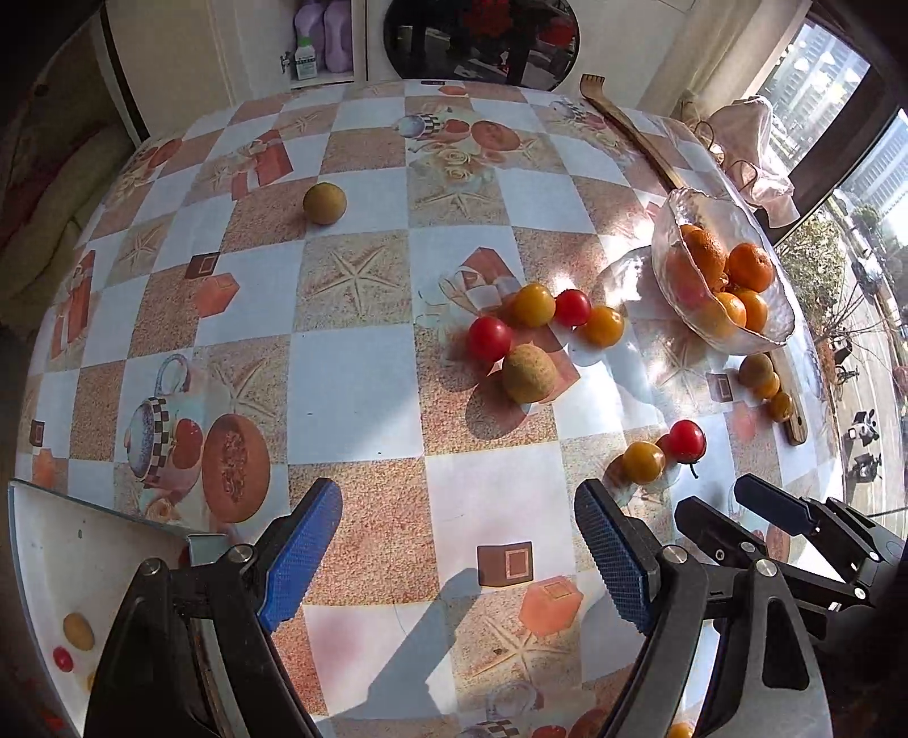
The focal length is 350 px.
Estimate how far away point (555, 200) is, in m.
0.22
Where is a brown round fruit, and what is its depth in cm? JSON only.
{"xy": [755, 372], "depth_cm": 17.2}
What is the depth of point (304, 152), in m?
0.21
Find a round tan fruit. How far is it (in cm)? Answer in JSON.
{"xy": [528, 370], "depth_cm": 14.8}
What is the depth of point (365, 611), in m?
0.13
